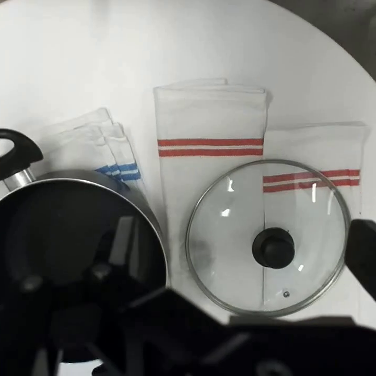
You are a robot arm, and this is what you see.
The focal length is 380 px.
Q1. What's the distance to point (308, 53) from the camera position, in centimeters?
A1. 54 cm

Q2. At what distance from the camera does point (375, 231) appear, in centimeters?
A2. 14 cm

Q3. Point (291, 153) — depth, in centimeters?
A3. 56 cm

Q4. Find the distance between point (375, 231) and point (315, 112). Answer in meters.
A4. 0.45 m

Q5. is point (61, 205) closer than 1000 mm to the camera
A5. yes

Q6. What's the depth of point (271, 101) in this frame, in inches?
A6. 22 in

